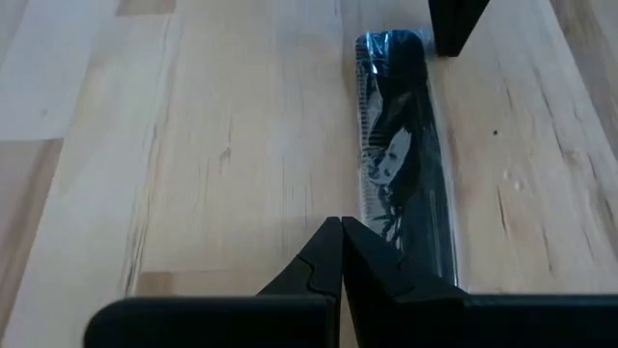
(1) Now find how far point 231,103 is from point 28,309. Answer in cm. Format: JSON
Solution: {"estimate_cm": 10.0}
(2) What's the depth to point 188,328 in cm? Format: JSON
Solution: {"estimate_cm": 3.5}
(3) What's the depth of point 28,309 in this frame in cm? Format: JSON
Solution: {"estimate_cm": 10.4}
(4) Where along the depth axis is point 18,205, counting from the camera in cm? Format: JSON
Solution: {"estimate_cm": 11.7}
